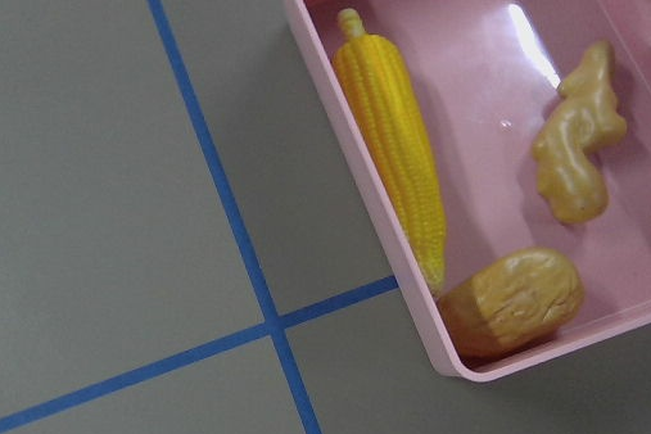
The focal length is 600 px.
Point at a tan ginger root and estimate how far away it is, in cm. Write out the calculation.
Location: (587, 123)
Edge pixels: (548, 122), (619, 140)
Size in pixels = √((619 − 548)² + (140 − 122)²) = 73 px
Actual size ≈ 4.9 cm
Distance from the camera = focal length × actual size / size in pixels = 600 × 4.9 / 73 = 40.3 cm
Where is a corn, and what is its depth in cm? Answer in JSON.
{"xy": [370, 67], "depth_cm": 39.5}
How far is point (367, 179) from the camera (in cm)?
35.1
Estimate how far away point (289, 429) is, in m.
0.401
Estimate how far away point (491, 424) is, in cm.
39.2
